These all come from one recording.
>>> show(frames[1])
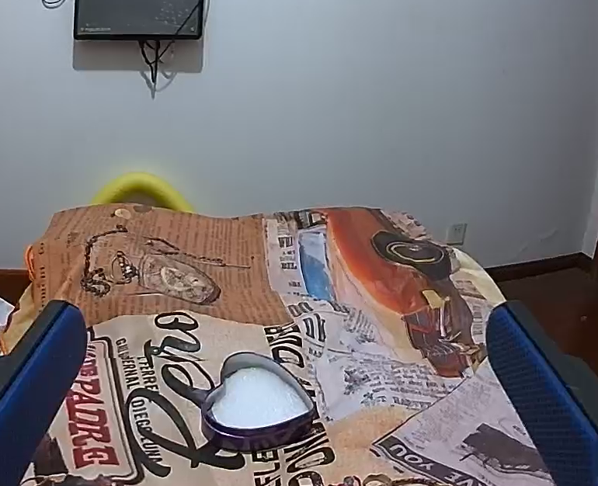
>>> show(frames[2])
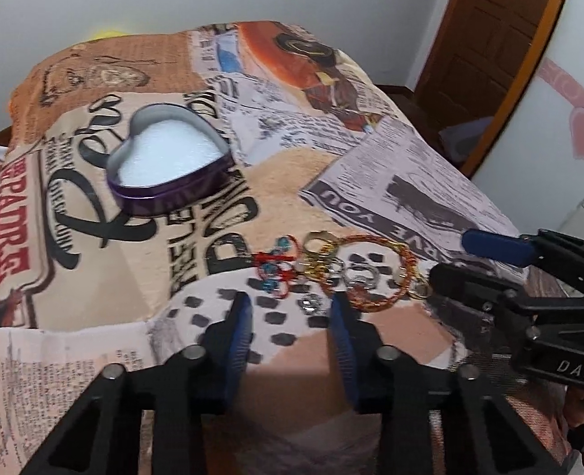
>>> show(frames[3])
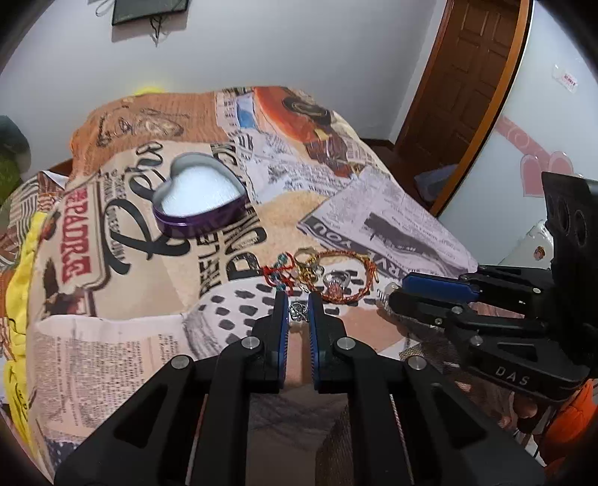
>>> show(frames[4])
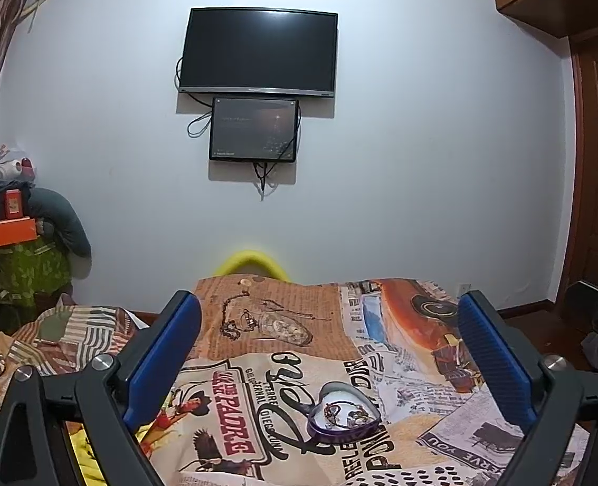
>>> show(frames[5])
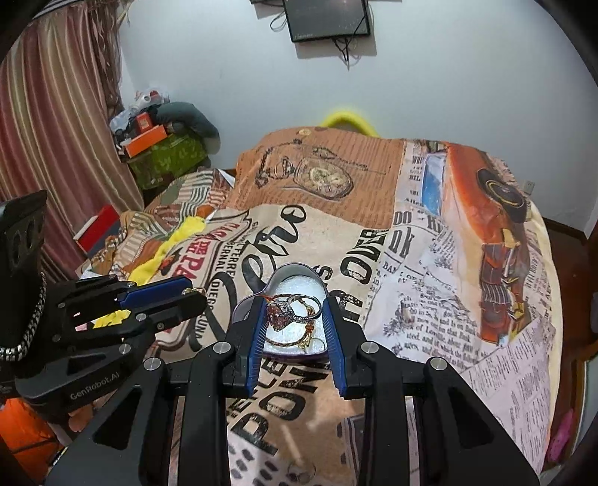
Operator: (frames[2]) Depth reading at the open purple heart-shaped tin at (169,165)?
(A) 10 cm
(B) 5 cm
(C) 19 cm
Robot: (C) 19 cm
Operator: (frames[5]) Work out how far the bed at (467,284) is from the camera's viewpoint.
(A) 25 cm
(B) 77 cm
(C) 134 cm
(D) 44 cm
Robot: (A) 25 cm
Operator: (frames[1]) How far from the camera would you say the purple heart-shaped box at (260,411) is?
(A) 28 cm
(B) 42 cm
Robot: (B) 42 cm
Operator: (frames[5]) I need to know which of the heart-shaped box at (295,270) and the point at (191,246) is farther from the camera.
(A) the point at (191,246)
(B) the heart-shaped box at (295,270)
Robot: (A) the point at (191,246)
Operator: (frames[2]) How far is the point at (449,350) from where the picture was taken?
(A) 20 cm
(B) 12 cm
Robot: (B) 12 cm
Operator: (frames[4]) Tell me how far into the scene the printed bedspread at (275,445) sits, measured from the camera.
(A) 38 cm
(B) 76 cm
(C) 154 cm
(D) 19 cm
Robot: (A) 38 cm
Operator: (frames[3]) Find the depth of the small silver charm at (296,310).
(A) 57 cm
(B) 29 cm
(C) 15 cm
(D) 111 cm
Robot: (C) 15 cm
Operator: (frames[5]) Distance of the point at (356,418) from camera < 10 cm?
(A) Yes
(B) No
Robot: (B) No
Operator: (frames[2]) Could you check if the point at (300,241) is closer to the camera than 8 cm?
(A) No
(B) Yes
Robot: (A) No
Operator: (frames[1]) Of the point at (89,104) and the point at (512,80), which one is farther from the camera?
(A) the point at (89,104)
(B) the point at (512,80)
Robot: (B) the point at (512,80)
